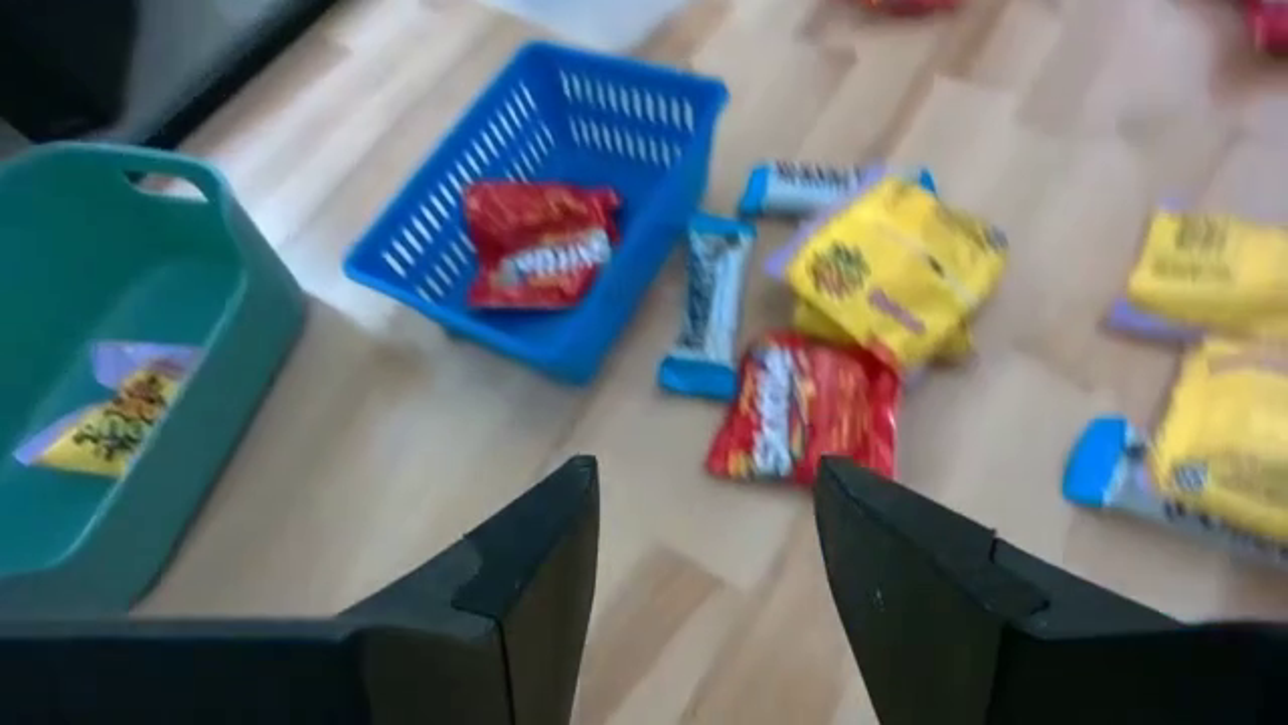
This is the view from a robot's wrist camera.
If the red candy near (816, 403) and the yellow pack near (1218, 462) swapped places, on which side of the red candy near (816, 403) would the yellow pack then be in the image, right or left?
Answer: left
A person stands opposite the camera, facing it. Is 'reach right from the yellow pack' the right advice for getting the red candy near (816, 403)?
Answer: yes
